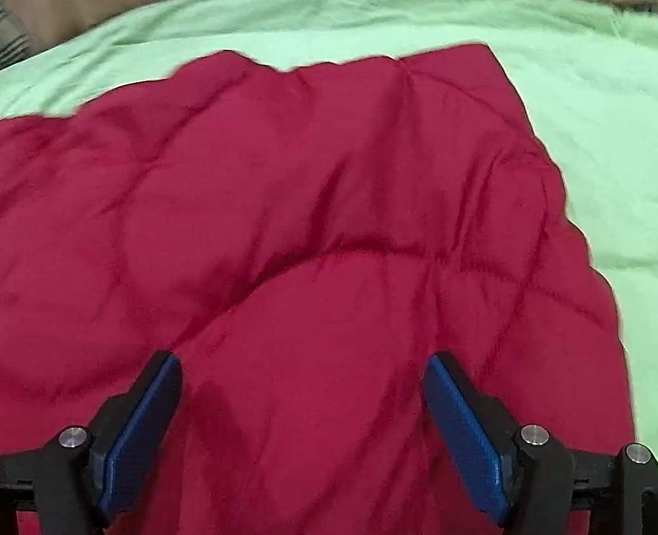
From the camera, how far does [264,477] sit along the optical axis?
0.356 feet

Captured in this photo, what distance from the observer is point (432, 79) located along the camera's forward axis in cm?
19.0

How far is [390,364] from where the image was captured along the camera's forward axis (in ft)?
0.411

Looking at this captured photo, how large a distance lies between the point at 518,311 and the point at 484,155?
0.237 ft

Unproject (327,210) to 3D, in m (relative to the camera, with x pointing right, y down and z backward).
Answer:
(-0.001, -0.022, -0.152)

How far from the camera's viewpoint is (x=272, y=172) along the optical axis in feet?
0.518

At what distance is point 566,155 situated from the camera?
0.260 metres

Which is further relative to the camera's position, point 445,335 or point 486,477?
point 445,335

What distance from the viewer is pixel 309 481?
10.7 centimetres

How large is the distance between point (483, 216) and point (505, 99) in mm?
84

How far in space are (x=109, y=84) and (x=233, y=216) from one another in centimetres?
37.3

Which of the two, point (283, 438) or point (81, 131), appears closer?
point (283, 438)

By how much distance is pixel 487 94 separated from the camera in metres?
0.184

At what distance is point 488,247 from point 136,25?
1.600ft

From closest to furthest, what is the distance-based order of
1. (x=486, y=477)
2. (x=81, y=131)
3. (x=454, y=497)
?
(x=486, y=477), (x=454, y=497), (x=81, y=131)

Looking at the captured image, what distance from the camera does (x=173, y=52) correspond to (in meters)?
0.386

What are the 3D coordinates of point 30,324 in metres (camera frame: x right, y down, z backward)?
(-0.131, 0.027, -0.139)

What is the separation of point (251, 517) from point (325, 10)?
460 mm

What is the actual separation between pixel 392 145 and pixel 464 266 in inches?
2.42

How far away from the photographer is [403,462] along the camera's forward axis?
4.47 inches

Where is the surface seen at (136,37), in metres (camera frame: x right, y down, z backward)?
(-0.236, -0.284, -0.393)

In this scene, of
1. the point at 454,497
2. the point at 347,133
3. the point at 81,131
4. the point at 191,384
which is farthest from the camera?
the point at 81,131

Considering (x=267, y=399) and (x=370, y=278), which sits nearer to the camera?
(x=267, y=399)
